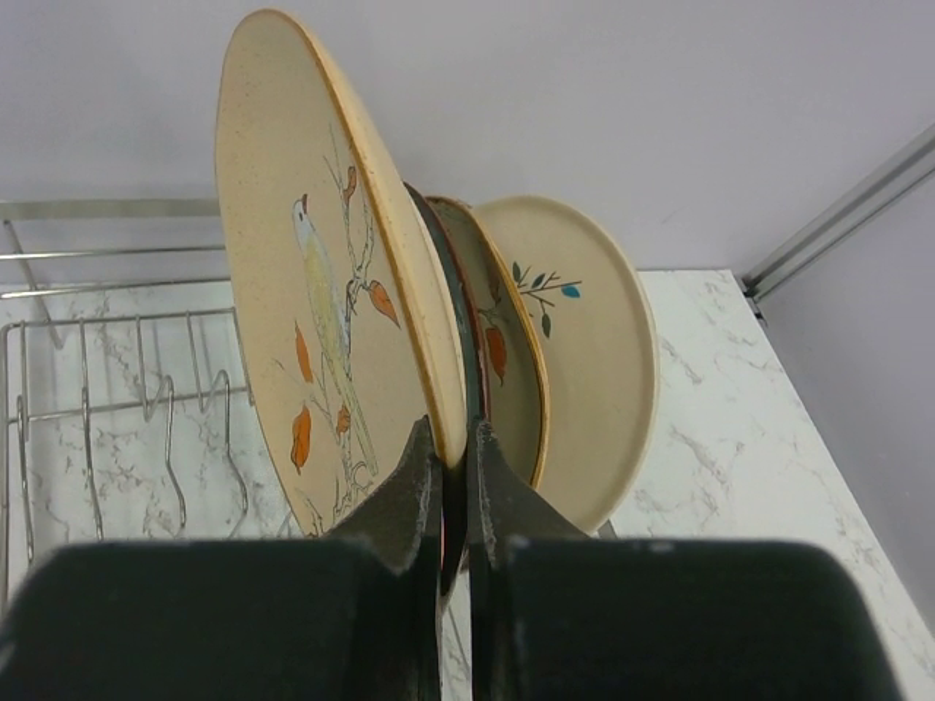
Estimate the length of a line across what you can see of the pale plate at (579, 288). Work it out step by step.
Physical span: about 16.2 cm
Opposite edges: (546, 199), (618, 503)
Span in pixels = sqrt((618 - 546)^2 + (503 - 199)^2) = 312 px
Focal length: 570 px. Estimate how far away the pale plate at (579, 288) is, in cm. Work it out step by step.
Distance = focal length * physical span / span in pixels = 570 * 16.2 / 312 = 29.6 cm
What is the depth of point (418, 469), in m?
0.106
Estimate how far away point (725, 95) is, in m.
0.398
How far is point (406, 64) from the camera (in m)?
0.309
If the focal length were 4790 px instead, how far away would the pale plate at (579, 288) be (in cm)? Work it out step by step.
Distance = focal length * physical span / span in pixels = 4790 * 16.2 / 312 = 248.7 cm
